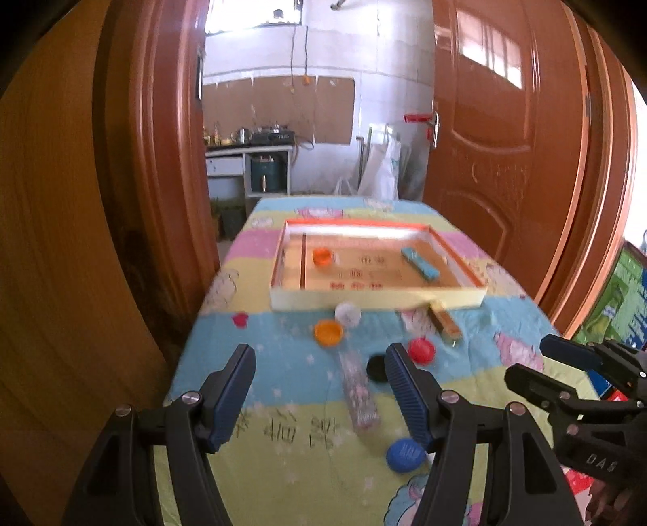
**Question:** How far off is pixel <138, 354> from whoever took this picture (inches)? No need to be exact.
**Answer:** 7

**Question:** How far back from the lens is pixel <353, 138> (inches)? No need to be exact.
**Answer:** 77

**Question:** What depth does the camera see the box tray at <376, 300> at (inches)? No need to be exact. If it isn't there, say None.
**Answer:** 12

